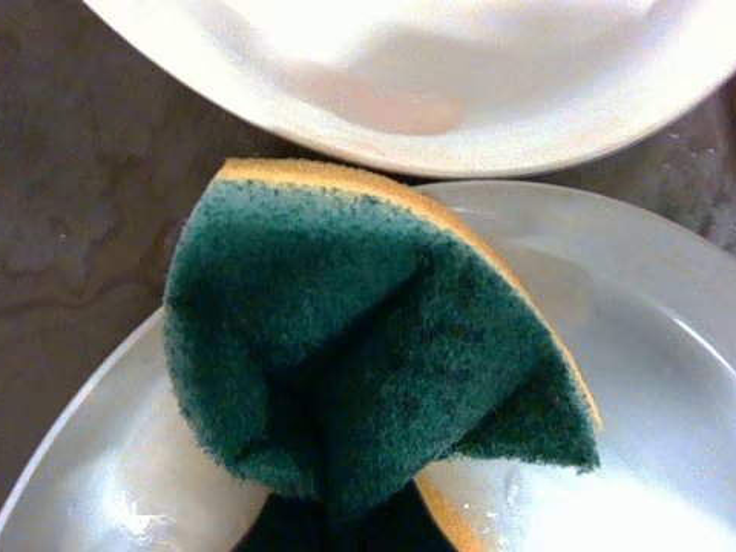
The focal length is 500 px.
How far is the point at [581, 321] from where the picture was taken, in meters? Number only.
0.11
Which is closer to where the photo was taken from, the point at [635, 333] or the point at [17, 298]?
point at [17, 298]
Checking: how far is the point at [17, 298] from the point at [551, 49], in meters? Number only.
0.13
In this picture, how far from the camera is the point at [551, 49], in meters? Number only.
0.12
Can you tell how far the point at [305, 86] is from the camera, in meters? Number only.
0.11
Give the 3D distance separating the point at [305, 86] and the point at [17, 89]. (in meters) Number only.
0.06
Along the viewing direction, how far away is the point at [17, 89], in meters? Number only.
0.10
How far from the camera would you say the point at [109, 52] is, in meters? Number only.
0.10
